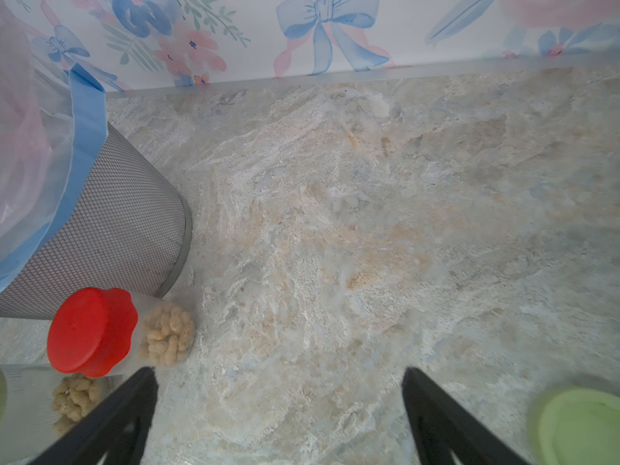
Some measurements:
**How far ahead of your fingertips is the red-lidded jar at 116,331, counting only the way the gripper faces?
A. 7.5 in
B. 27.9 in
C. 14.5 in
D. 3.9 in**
D. 3.9 in

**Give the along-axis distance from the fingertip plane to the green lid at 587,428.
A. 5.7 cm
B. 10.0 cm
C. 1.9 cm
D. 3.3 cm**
A. 5.7 cm

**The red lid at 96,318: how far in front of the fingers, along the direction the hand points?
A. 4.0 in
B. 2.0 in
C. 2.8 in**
A. 4.0 in

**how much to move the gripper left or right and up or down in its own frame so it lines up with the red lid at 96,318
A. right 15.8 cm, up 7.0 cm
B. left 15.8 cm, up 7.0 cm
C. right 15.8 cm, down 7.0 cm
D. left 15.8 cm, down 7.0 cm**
D. left 15.8 cm, down 7.0 cm

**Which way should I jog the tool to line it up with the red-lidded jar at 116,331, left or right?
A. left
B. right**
A. left

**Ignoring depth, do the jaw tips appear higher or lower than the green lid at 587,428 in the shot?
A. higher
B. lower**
A. higher

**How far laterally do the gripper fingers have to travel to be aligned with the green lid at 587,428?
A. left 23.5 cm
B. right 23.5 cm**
B. right 23.5 cm

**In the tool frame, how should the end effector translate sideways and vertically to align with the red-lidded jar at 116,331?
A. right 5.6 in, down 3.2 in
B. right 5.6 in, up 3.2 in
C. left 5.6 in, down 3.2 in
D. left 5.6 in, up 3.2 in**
C. left 5.6 in, down 3.2 in

